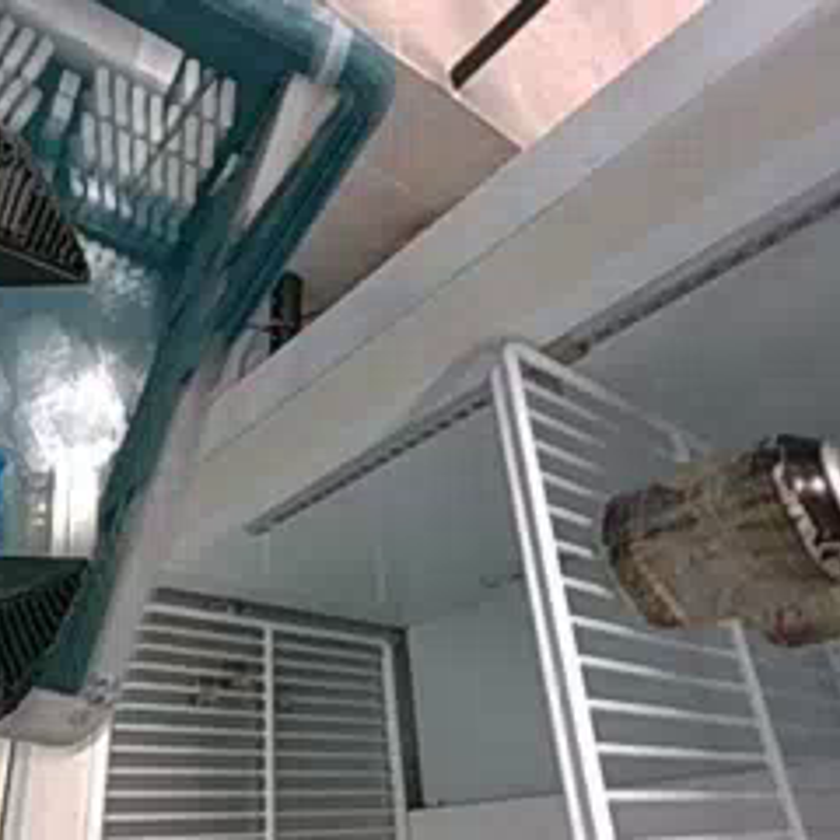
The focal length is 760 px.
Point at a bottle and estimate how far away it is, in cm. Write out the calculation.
Location: (764, 523)
Edge pixels: (757, 447), (806, 593)
Apparent size = √((806 − 757)² + (593 − 447)²) = 154 px
Real size ≈ 6.0 cm
Distance from the camera = focal length × real size ÷ apparent size = 760 × 6.0 ÷ 154 = 29.6 cm
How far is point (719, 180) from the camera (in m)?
0.31
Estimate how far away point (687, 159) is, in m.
0.30
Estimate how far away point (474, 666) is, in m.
0.79
